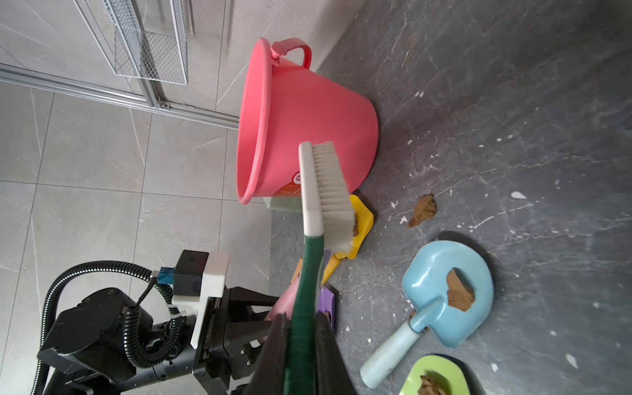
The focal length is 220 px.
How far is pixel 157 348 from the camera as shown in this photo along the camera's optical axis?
230 mm

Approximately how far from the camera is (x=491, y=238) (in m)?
0.19

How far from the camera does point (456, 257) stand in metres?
0.21

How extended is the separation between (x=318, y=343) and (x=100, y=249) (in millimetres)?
863

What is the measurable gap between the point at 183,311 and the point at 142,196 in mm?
655

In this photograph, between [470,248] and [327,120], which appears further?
[327,120]

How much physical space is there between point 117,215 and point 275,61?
2.454 ft

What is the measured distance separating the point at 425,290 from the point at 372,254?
92 mm

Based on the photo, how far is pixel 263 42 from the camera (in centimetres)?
25.1

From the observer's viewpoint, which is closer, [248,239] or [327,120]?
[327,120]

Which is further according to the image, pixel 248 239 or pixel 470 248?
pixel 248 239

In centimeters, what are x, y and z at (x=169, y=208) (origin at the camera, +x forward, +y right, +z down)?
(75.4, -45.8, 3.4)

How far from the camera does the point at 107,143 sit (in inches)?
28.30

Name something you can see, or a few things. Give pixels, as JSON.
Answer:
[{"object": "white-bristled brush", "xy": [325, 195]}]

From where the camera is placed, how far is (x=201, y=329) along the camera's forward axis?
0.23 m

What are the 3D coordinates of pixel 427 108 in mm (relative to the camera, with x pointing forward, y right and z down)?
(256, 143, -97)

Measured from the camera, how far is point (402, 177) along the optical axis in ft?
0.92

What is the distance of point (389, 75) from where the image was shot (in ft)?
1.04
